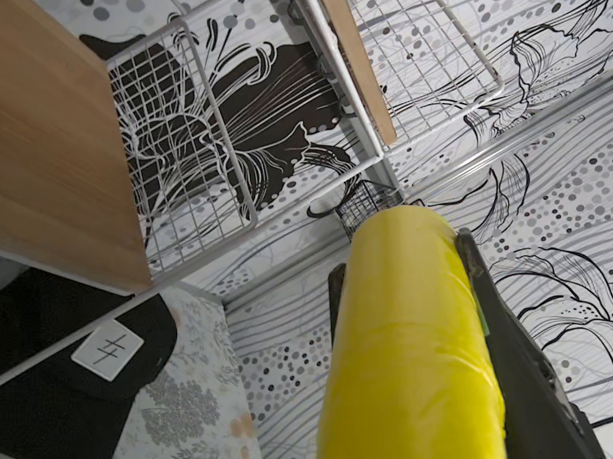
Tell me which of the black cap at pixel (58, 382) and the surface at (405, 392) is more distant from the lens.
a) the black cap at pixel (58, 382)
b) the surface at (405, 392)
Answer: a
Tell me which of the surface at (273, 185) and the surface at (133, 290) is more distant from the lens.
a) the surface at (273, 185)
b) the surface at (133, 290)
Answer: a
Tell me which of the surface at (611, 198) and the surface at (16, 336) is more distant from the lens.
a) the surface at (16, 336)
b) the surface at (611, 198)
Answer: b
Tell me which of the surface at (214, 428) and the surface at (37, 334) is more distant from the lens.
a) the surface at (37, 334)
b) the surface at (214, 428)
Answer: b
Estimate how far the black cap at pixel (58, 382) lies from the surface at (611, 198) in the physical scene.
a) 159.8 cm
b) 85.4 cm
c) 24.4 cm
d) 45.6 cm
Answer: b
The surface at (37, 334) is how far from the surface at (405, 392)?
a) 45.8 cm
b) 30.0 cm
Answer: a
